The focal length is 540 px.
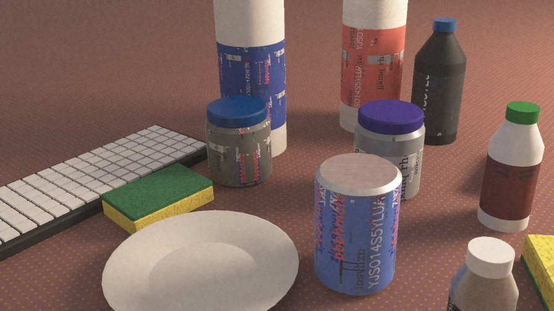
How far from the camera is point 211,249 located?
0.541 metres

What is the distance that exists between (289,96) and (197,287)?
0.513 metres

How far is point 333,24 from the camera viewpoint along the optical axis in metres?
1.422

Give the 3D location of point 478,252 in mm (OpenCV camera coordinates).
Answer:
(136, 66, 363)

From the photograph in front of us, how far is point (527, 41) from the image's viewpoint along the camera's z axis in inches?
48.04

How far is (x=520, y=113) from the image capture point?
0.515 meters

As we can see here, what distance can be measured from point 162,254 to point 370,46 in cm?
39.5

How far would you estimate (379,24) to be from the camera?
71.6 centimetres

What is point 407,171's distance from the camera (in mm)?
595

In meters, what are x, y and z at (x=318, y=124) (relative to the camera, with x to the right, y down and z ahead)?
(0.064, -0.047, 0.827)

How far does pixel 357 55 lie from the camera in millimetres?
743

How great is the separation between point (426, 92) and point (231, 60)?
10.43 inches

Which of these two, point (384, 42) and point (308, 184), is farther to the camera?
point (384, 42)

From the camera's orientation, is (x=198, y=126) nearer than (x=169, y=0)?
Yes

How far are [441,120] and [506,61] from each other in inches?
17.91

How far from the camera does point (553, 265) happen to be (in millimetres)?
466

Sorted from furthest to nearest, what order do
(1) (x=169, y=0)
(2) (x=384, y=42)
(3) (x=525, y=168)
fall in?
(1) (x=169, y=0) → (2) (x=384, y=42) → (3) (x=525, y=168)
